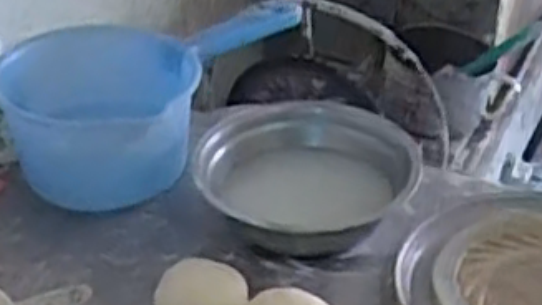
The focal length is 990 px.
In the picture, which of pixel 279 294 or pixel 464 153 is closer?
pixel 279 294

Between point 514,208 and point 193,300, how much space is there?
0.313m

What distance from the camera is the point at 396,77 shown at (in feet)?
3.931

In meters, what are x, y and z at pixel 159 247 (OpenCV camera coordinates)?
(-0.095, 0.082, 0.854)

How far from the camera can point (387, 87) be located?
1220 mm

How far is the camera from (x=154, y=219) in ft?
2.877

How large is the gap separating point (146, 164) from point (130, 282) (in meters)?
0.107

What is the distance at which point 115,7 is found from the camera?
110.1 cm

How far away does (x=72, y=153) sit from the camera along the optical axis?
0.842 metres

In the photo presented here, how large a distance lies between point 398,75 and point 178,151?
404 mm

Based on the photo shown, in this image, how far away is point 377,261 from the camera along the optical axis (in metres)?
0.855

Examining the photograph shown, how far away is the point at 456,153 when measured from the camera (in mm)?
1274

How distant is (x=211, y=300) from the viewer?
0.763 metres

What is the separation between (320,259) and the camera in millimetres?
846

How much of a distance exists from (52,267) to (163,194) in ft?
0.394

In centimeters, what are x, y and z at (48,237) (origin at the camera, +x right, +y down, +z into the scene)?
(-18.8, 7.2, 84.8)

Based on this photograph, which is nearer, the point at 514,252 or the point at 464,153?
the point at 514,252

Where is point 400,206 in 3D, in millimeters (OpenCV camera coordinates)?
(116, 48, 883)

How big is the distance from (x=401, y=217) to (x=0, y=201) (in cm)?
36.1

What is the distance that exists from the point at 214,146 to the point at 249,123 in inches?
3.88
